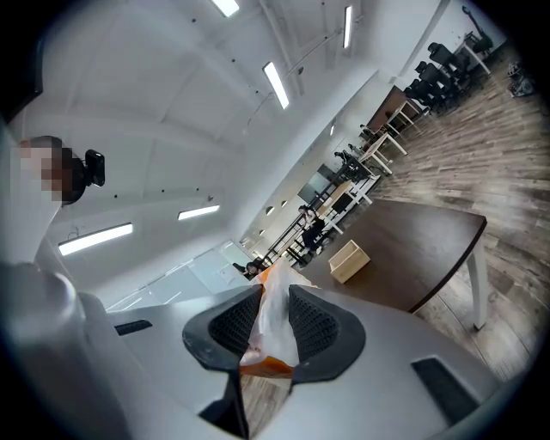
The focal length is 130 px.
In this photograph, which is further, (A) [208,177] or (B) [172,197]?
(A) [208,177]

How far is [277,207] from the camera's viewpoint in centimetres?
593.6

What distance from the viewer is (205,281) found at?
9.076 feet

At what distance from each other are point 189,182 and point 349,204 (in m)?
4.370

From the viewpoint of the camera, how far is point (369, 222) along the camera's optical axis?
668 millimetres

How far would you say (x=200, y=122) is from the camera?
1.985 meters

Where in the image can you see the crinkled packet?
(274, 312)

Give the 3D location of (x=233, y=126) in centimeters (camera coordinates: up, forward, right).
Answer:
(229.4, 264.4, -101.3)

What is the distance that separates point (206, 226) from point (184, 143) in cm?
274.9

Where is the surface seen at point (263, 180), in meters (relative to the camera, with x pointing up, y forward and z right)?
(1.297, 3.909, -0.372)

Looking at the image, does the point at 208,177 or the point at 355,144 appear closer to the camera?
the point at 208,177

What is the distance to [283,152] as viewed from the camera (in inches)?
139.83

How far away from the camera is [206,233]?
409.8 cm

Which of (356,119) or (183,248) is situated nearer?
(183,248)

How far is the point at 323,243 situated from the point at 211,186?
3.570 meters

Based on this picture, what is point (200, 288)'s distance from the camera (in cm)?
255.2

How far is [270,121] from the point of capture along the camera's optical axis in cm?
331.9

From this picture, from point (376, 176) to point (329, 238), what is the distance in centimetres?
217.6
